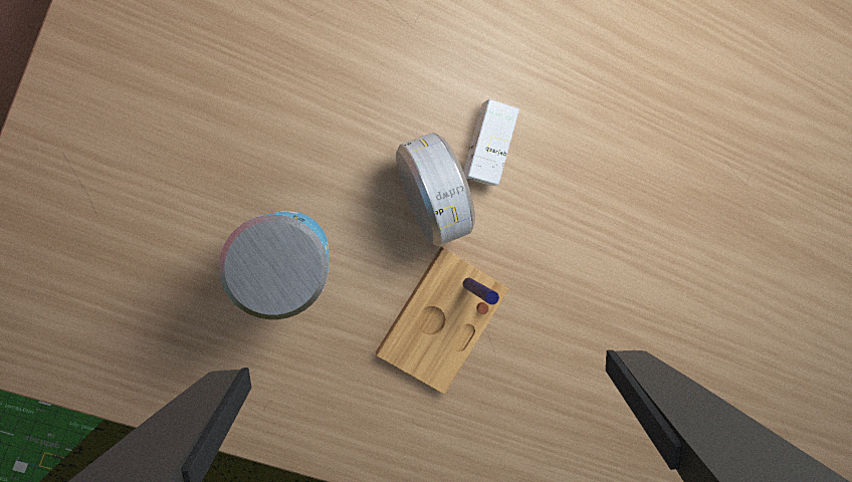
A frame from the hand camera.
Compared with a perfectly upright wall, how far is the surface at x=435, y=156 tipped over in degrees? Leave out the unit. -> 55
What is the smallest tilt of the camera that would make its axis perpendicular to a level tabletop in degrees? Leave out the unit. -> 11
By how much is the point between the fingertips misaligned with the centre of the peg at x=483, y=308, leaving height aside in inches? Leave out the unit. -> 4.8
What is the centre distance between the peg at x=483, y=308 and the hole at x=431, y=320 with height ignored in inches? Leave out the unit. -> 1.8
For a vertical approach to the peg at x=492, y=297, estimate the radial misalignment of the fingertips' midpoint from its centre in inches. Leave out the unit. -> 4.1
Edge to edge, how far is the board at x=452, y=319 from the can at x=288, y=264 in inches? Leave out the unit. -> 3.0
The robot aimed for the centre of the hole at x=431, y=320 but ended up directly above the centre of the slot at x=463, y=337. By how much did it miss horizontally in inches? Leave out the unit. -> 1.3
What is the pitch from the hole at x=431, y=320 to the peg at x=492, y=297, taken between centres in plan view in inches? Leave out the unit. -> 1.8
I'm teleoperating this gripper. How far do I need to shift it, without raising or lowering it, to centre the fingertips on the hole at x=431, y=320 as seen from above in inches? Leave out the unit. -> 3.6
